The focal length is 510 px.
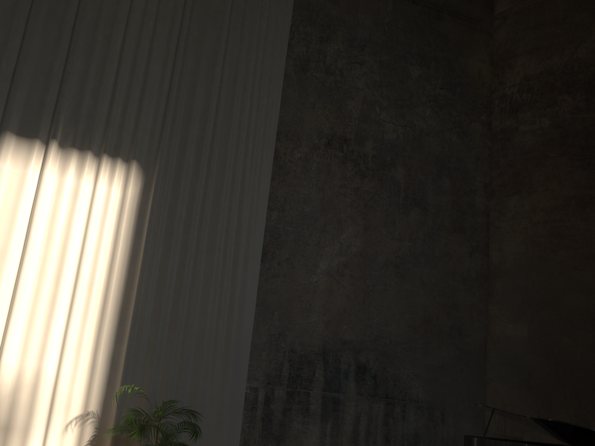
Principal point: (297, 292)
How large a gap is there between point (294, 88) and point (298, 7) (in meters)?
1.50

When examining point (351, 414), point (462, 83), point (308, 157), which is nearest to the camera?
point (351, 414)

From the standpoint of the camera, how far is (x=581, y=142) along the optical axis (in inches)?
329

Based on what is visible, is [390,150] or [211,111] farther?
[390,150]

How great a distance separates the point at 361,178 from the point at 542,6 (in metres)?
4.83

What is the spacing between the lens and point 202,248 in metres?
7.07

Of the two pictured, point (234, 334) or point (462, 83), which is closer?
point (234, 334)

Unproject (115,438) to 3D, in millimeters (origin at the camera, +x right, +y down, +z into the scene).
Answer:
(-2235, 1794, 6266)

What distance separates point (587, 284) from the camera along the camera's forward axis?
25.6ft

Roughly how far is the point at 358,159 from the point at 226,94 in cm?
229

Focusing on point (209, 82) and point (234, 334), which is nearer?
point (234, 334)

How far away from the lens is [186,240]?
7.02 meters

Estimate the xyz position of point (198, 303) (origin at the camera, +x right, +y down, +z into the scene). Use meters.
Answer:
(-1.35, 0.16, 6.94)

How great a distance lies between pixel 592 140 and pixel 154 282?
727 centimetres

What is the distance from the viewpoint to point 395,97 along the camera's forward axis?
873 cm

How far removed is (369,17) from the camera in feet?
29.1

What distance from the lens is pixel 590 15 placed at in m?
8.83

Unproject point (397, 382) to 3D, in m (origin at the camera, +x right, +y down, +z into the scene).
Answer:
(1.52, 1.39, 7.77)

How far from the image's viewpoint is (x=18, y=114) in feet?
21.8

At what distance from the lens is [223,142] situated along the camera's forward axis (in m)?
7.47

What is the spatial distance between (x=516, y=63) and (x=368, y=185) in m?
3.81

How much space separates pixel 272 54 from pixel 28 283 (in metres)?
4.94

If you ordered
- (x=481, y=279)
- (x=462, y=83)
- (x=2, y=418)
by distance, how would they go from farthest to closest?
(x=462, y=83), (x=481, y=279), (x=2, y=418)
